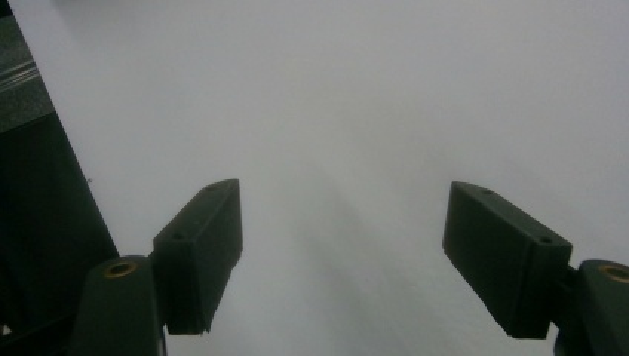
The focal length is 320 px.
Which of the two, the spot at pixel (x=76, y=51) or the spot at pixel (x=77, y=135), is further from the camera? spot at pixel (x=76, y=51)
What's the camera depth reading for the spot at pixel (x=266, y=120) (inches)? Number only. 8.5
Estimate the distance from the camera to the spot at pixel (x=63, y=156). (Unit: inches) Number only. 10.9
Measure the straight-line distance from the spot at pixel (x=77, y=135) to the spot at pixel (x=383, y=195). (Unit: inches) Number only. 8.1
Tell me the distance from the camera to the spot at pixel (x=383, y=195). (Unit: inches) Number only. 7.5
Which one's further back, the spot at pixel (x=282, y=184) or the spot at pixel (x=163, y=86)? spot at pixel (x=163, y=86)
